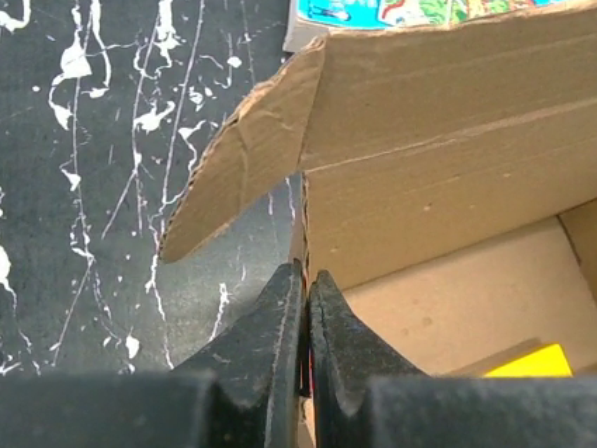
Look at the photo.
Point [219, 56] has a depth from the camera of 29.3 centimeters.
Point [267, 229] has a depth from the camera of 27.1 centimeters.
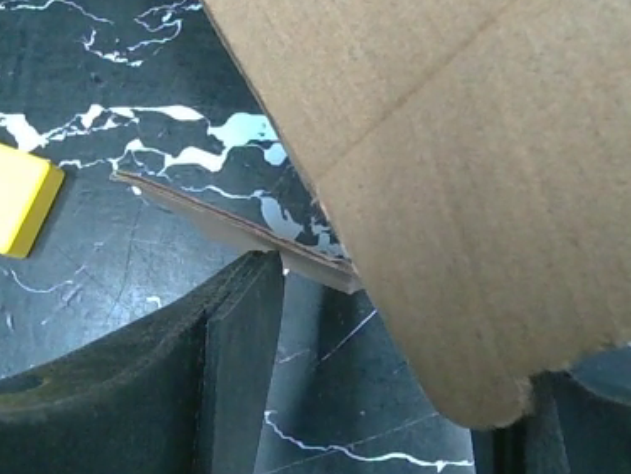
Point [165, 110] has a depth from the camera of 21.5 centimeters.
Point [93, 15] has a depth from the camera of 22.0 centimeters.
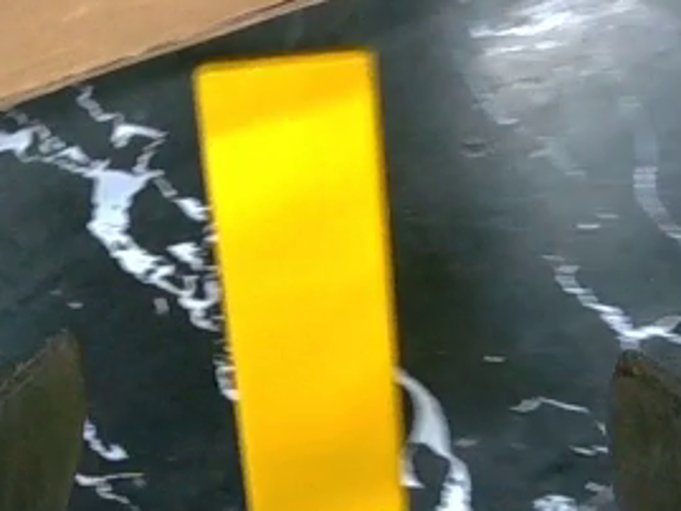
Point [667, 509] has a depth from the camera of 11.8 centimeters.
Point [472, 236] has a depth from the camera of 18.6 centimeters.
